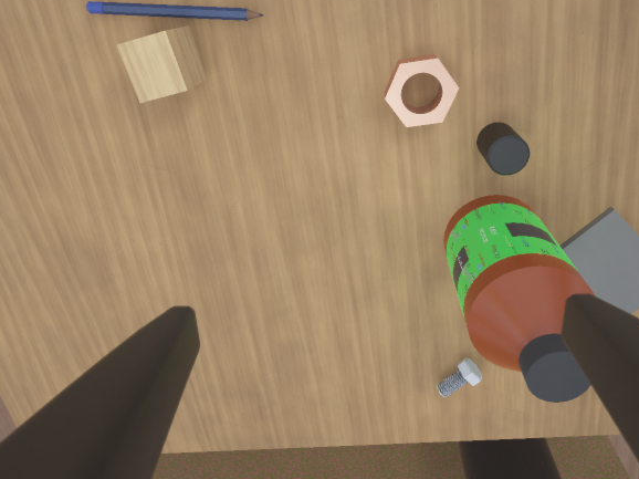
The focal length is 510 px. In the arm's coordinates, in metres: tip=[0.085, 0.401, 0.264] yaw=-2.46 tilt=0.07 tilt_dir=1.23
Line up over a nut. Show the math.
Nut: at (426, 111)
Spot straight below the gripper: (372, 108)
Offset right in the picture ≈ 0.033 m
Offset up in the picture ≈ 0.000 m
Picture right, in the arm's axes = (cos(yaw), sin(yaw)) = (cos(-2.46), sin(-2.46)) = (-0.777, -0.630)
Picture up, in the arm's axes = (-sin(yaw), cos(yaw)) = (0.630, -0.777)
Move = offset right · picture right + offset up · picture up = 0.033 · (-0.777, -0.630) + 0.000 · (0.630, -0.777) = (-0.026, -0.021) m
New position = tip + move = (0.085, 0.401) + (-0.026, -0.021) = (0.059, 0.380) m
Distance to move = √((-0.026)² + (-0.021)²) = 0.033 m
Lined up before the move (within 0.02 m)? 0.033 ≥ 0.02, so no
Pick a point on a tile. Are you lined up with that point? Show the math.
Tile: at (618, 262)
Spot straight below the gripper: (372, 108)
Offset right in the picture ≈ 0.171 m
Offset up in the picture ≈ -0.113 m
Picture right, in the arm's axes = (cos(yaw), sin(yaw)) = (cos(-2.46), sin(-2.46)) = (-0.777, -0.630)
Picture up, in the arm's axes = (-sin(yaw), cos(yaw)) = (0.630, -0.777)
Move = offset right · picture right + offset up · picture up = 0.171 · (-0.777, -0.630) + (-0.113) · (0.630, -0.777) = (-0.204, -0.020) m
New position = tip + move = (0.085, 0.401) + (-0.204, -0.020) = (-0.119, 0.381) m
Distance to move = √((-0.204)² + (-0.020)²) = 0.205 m
Lined up (within 0.02 m)? 0.205 ≥ 0.02, so no
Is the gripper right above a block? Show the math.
Block: at (163, 63)
Spot straight below the gripper: (372, 108)
Offset right in the picture ≈ -0.119 m
Offset up in the picture ≈ 0.037 m
Picture right, in the arm's axes = (cos(yaw), sin(yaw)) = (cos(-2.46), sin(-2.46)) = (-0.777, -0.630)
Picture up, in the arm's axes = (-sin(yaw), cos(yaw)) = (0.630, -0.777)
Move = offset right · picture right + offset up · picture up = -0.119 · (-0.777, -0.630) + 0.037 · (0.630, -0.777) = (0.116, 0.046) m
New position = tip + move = (0.085, 0.401) + (0.116, 0.046) = (0.201, 0.447) m
Distance to move = √(0.116² + 0.046²) = 0.125 m
Lined up (within 0.02 m)? 0.125 ≥ 0.02, so no
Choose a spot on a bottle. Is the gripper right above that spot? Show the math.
Bottle: at (515, 292)
Spot straight below the gripper: (372, 108)
Offset right in the picture ≈ 0.071 m
Offset up in the picture ≈ -0.073 m
Picture right, in the arm's axes = (cos(yaw), sin(yaw)) = (cos(-2.46), sin(-2.46)) = (-0.777, -0.630)
Picture up, in the arm's axes = (-sin(yaw), cos(yaw)) = (0.630, -0.777)
Move = offset right · picture right + offset up · picture up = 0.071 · (-0.777, -0.630) + (-0.073) · (0.630, -0.777) = (-0.101, 0.012) m
New position = tip + move = (0.085, 0.401) + (-0.101, 0.012) = (-0.016, 0.413) m
Distance to move = √((-0.101)² + 0.012²) = 0.102 m
Lined up (within 0.02 m)? 0.102 ≥ 0.02, so no
